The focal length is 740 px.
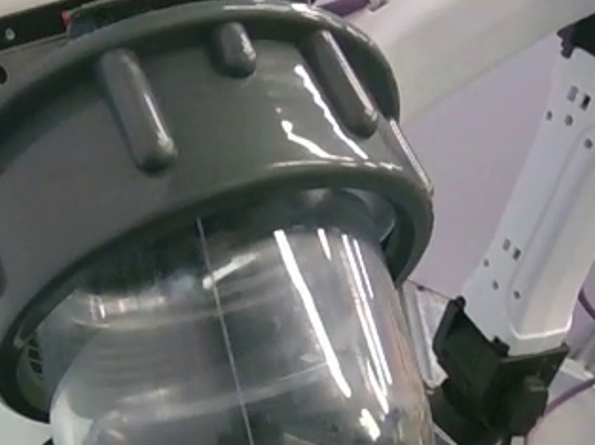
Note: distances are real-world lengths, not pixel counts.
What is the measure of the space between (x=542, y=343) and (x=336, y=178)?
17.66 inches

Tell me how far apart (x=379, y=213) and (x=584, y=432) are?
0.742 meters

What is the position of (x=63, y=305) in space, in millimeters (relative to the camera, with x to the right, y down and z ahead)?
(-29, 10, 90)

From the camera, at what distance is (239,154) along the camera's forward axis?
89mm

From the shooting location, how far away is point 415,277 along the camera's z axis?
87.9 cm

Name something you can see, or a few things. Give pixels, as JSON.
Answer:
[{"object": "clear fitting", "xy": [237, 444]}, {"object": "grey ribbed ring", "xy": [180, 122]}]

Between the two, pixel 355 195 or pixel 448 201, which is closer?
pixel 355 195

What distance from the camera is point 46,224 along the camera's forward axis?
90 mm

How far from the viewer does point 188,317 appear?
3.38 inches

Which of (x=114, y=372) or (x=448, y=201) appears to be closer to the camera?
(x=114, y=372)

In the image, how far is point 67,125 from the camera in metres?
0.095

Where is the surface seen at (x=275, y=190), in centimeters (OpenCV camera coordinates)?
(-0.3, -0.4, 8.8)

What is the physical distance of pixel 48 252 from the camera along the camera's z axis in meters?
0.089

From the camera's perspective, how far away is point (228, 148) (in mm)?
89

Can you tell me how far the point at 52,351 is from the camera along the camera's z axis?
0.298 feet

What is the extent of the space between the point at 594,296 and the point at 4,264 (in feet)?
2.912

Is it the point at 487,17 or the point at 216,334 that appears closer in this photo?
the point at 216,334

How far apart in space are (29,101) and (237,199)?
1.29 inches
